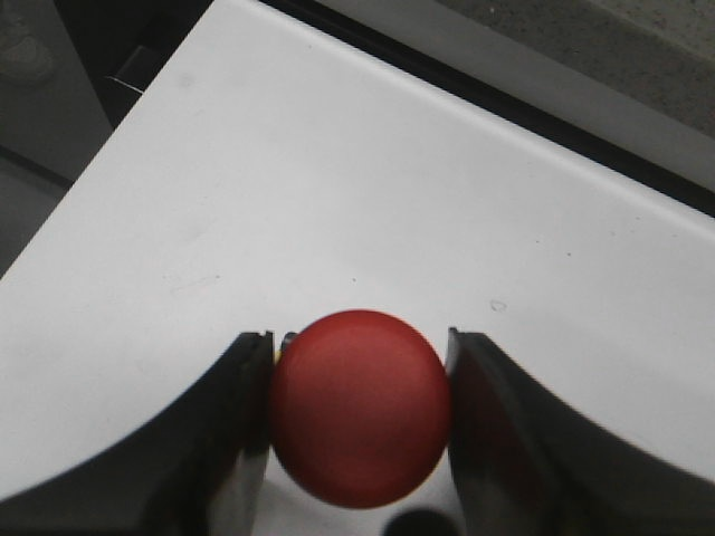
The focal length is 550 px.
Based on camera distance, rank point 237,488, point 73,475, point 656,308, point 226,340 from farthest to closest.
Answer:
point 656,308 → point 226,340 → point 237,488 → point 73,475

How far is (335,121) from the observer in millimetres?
330

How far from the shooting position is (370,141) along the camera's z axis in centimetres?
32.9

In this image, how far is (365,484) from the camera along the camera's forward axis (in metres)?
0.102

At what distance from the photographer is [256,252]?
11.55 inches

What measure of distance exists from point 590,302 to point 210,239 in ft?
0.702

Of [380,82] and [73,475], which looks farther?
[380,82]

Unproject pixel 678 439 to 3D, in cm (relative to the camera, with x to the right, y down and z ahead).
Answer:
(16.9, 10.4, 29.1)

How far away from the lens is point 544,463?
73 mm

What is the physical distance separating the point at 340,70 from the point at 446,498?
24.9 centimetres

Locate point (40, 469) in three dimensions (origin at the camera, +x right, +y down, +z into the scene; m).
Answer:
(-0.140, 0.099, 0.242)

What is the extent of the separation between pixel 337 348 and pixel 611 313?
0.250 meters

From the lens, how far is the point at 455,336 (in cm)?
11.6

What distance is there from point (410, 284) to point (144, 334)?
0.454 feet

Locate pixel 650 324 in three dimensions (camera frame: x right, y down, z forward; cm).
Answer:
(16.5, 4.6, 31.2)

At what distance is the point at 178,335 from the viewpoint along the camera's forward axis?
0.272 meters

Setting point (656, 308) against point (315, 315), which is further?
point (656, 308)

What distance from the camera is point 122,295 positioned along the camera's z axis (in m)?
0.274

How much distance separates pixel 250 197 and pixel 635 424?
0.783 ft

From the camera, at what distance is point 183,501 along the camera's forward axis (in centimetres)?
6.6

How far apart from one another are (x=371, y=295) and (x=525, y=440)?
21.7cm

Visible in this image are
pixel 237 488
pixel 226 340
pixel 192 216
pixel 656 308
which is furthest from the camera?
pixel 656 308

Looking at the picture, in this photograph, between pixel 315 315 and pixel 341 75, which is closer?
pixel 315 315
